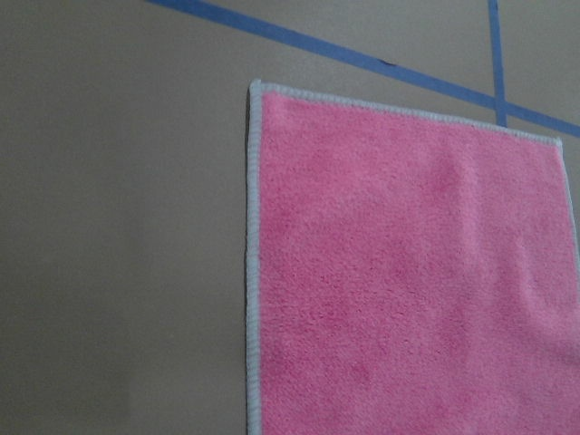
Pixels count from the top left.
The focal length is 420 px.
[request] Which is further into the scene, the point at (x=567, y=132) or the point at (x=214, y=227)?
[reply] the point at (x=567, y=132)
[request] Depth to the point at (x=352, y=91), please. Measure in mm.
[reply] 247 millimetres
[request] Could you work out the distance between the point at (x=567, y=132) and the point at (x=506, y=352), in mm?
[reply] 177 millimetres
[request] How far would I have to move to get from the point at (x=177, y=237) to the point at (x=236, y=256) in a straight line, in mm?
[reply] 30 millimetres
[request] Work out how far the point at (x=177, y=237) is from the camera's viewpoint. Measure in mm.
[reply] 196 millimetres
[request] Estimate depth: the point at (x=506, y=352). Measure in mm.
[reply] 256 millimetres
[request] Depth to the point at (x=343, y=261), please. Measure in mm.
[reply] 225 millimetres
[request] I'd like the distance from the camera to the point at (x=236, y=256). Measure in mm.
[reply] 206 millimetres
